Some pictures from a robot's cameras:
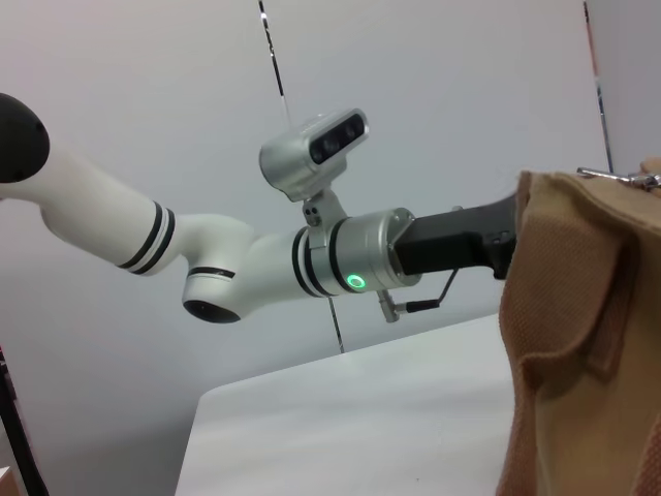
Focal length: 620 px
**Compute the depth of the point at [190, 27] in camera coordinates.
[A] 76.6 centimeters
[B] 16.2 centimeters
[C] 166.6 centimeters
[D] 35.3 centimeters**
A

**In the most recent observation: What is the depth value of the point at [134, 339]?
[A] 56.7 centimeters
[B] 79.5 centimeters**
B

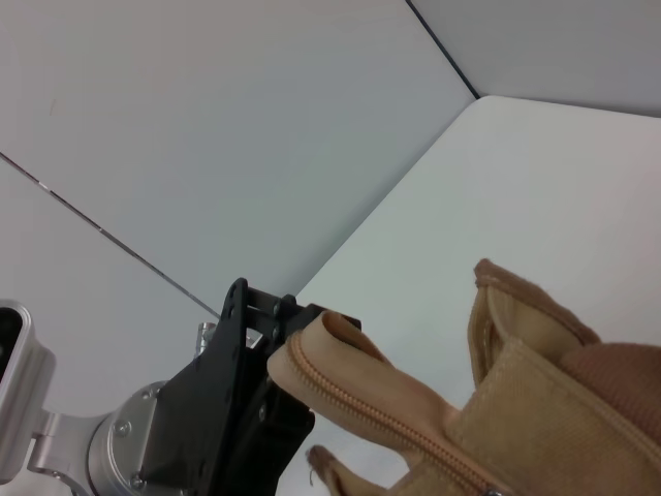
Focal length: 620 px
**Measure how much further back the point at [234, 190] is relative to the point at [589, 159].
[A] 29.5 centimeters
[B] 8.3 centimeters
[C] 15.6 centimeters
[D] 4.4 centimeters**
C

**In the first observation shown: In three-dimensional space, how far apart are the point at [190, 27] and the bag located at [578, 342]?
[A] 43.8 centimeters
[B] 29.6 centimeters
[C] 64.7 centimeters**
C

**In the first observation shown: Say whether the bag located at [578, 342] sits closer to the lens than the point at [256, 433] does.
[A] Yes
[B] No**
A

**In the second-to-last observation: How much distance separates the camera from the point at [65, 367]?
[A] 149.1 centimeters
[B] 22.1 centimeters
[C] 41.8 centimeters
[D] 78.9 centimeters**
D

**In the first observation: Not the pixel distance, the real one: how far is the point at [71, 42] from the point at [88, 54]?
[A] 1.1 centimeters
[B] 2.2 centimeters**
B

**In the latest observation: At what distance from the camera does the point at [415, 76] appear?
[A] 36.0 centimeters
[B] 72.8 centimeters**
B

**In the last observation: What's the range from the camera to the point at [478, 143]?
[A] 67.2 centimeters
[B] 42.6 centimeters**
A

